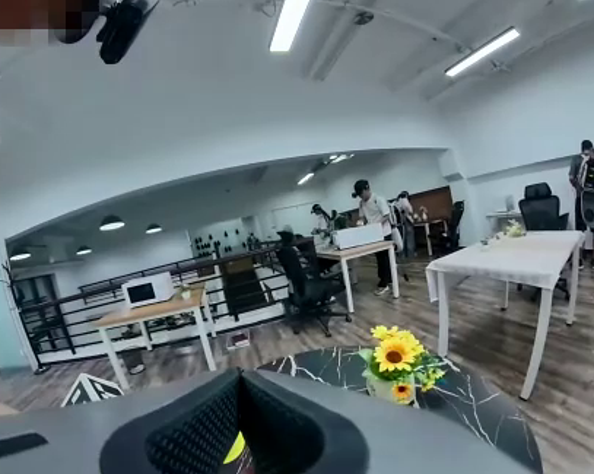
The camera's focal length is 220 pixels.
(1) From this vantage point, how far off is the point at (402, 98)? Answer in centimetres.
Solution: Roughly 399.8 cm.
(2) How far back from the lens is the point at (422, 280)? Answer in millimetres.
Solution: Maybe 3433 mm.
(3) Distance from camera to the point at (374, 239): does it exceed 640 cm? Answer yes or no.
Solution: No
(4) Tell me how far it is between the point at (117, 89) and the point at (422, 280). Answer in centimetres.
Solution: Approximately 534.4 cm.
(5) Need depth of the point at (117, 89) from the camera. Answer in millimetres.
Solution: Maybe 2118 mm.
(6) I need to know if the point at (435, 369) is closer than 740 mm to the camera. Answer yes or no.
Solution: Yes
